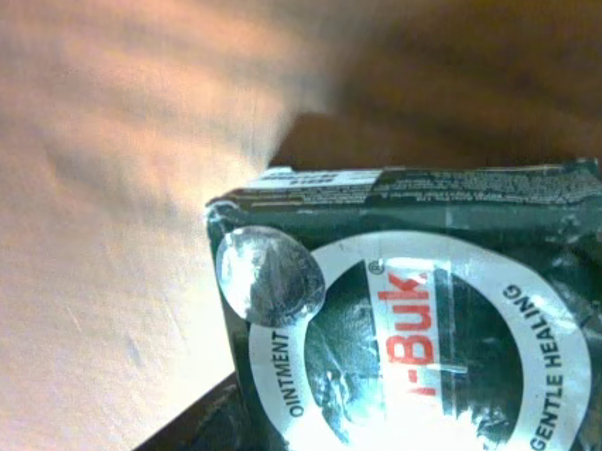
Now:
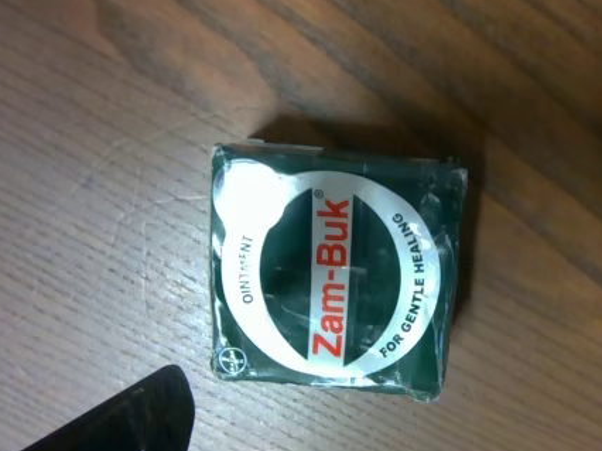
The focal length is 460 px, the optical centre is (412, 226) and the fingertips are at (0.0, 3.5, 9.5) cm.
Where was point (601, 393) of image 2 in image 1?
out of view
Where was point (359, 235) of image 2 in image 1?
[450, 321]
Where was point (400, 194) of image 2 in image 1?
[514, 256]
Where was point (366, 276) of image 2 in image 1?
[468, 376]
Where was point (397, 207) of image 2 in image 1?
[510, 275]
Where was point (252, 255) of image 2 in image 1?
[291, 356]
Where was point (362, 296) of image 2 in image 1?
[464, 403]
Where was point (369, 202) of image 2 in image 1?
[462, 273]
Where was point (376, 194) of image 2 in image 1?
[473, 260]
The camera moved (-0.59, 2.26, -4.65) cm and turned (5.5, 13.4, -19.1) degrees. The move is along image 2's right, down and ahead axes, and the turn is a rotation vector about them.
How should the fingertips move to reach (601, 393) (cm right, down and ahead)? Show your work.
In image 1: out of view, so can't triangulate
Depth ≈ 15.3 cm
Right of the camera = (x − centre x) × depth ÷ focal length = (601 − 412) × 15.3 ÷ 460 = 6.3 cm
Down from the camera = (y − centre y) × depth ÷ focal length = (393 − 226) × 15.3 ÷ 460 = 5.6 cm
From the fingertips = (right, down, depth) − fingertips = (6.3, 5.6, 15.3) − (0.0, 3.5, 9.5) = (6.3, 2.1, 5.8) cm
Between the fingers? no
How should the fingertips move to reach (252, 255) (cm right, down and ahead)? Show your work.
In image 1: (291, 356)
Lens distortion: small
Corrected for the turn = (291, 356) rotated by (-5.5, -13.4, 19.1) degrees = (111, 348)
Parallax in x = 111 − 252 = -141 px
Pixels from centre = 111 − 412 = -301 px
Depth = (focal length × move right − pixels from centre × move ahead) ÷ parallax = (460 × (-0.59) − (-301) × (-4.65)) ÷ (-141) = (-271.4 − 1399.65) ÷ (-141) = -1671.05 ÷ (-141) = 11.9 cm
Right of the camera = (x − centre x) × depth ÷ focal length = (252 − 412) × 11.9 ÷ 460 = -4.1 cm
Down from the camera = (y − centre y) × depth ÷ focal length = (255 − 226) × 11.9 ÷ 460 = 0.8 cm
From the fingertips = (right, down, depth) − fingertips = (-4.1, 0.8, 11.9) − (0.0, 3.5, 9.5) = (-4.1, -2.7, 2.4) cm
Between the fingers? no
